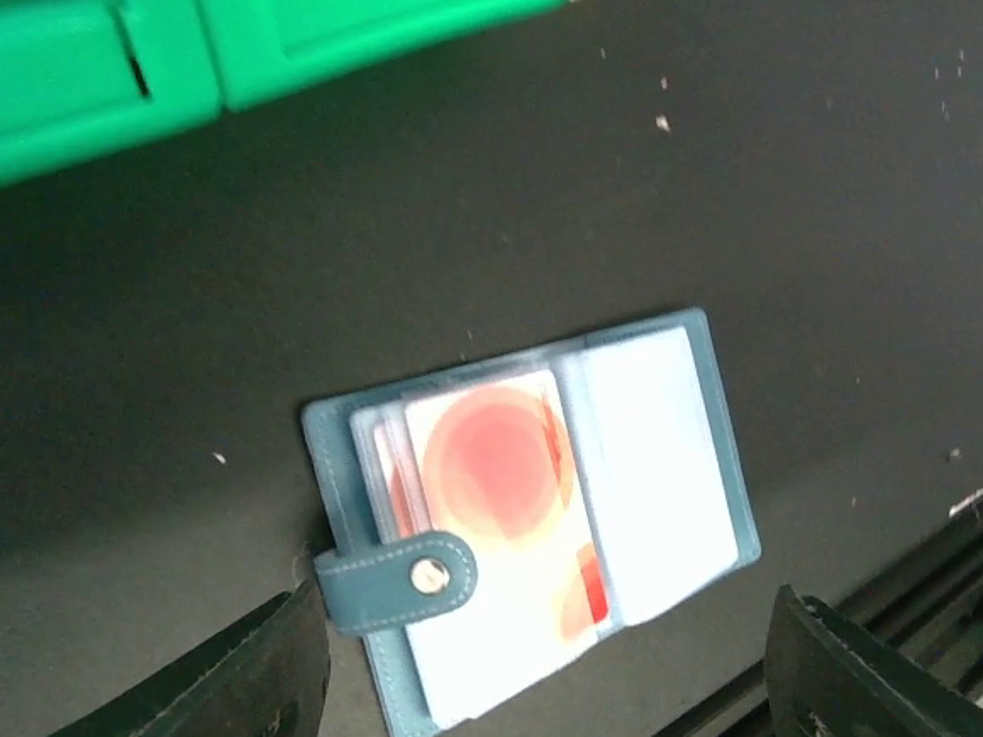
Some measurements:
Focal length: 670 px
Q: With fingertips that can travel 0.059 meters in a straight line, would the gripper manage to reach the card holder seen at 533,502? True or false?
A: False.
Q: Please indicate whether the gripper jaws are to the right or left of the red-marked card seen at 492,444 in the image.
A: Right.
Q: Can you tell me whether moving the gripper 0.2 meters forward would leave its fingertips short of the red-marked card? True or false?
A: False.
